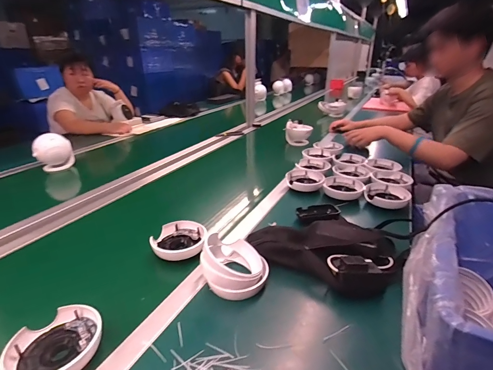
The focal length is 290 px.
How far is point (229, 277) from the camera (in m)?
0.503
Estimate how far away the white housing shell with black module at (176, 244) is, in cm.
63.4
